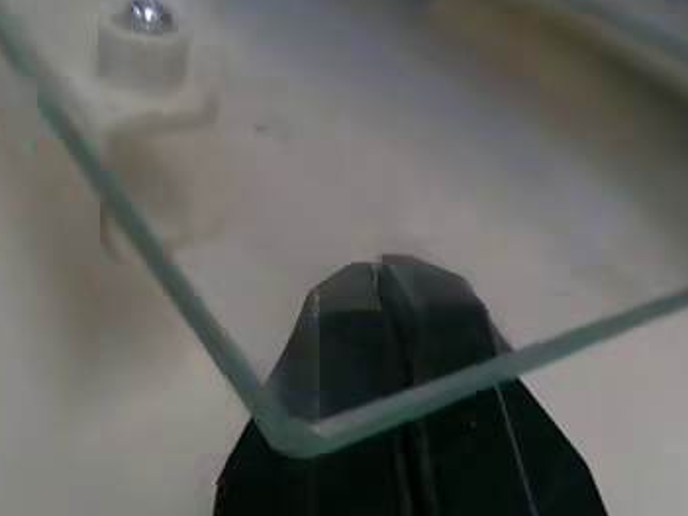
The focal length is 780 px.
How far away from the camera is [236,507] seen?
61 mm

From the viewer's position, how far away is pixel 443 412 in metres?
0.067

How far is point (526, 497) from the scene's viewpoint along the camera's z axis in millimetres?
62

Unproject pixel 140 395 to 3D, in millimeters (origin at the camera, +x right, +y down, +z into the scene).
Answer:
(-34, 23, 131)

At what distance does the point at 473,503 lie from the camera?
0.061 m

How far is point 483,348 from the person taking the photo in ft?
0.239

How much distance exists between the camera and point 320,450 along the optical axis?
6.4 centimetres

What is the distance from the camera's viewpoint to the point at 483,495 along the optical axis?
0.061 m

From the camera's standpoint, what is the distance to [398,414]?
0.217ft

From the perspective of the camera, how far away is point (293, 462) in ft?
0.209
